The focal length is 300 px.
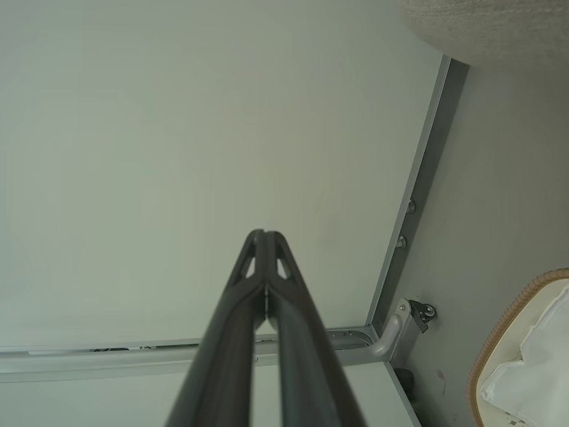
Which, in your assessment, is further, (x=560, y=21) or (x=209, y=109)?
(x=209, y=109)

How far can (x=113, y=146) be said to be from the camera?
1.836 ft

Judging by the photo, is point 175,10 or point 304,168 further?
point 304,168

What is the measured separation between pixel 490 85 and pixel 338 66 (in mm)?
285

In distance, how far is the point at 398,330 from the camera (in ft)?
2.54

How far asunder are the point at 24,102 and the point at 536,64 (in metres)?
0.70

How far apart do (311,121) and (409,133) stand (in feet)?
0.71

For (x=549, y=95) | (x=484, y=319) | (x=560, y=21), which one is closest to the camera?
(x=560, y=21)

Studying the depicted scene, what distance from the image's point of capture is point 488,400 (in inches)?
17.22

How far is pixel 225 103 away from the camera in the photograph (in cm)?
56.8

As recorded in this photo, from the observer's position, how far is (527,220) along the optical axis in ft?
1.71

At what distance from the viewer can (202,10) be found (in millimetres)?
490

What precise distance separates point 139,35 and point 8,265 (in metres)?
0.60

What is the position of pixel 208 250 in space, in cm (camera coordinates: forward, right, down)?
(72.0, -18.6, 9.2)

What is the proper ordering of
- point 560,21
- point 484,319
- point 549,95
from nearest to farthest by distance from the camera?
point 560,21 → point 549,95 → point 484,319

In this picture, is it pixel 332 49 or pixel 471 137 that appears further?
pixel 471 137

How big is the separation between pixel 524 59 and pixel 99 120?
61.0cm

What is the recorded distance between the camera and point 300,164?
25.86 inches

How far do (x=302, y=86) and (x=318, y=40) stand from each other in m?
0.08

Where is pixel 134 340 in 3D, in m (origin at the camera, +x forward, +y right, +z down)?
(0.825, -0.433, 0.370)

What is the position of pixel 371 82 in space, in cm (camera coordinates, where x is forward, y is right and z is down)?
(59.7, 16.8, -25.4)

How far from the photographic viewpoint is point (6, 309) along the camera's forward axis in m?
0.69

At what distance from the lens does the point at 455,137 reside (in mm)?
679
